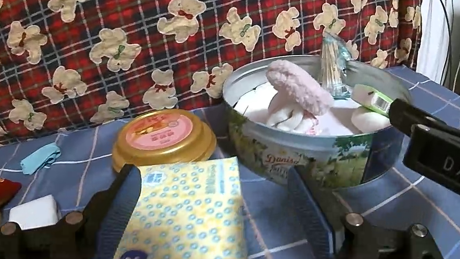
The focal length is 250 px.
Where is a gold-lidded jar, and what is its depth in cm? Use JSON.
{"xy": [164, 135], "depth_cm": 25.9}
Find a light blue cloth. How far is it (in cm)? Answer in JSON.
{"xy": [43, 157], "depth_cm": 29.7}
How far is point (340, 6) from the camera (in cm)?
41.3
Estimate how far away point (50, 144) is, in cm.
32.3
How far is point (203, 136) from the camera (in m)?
0.263
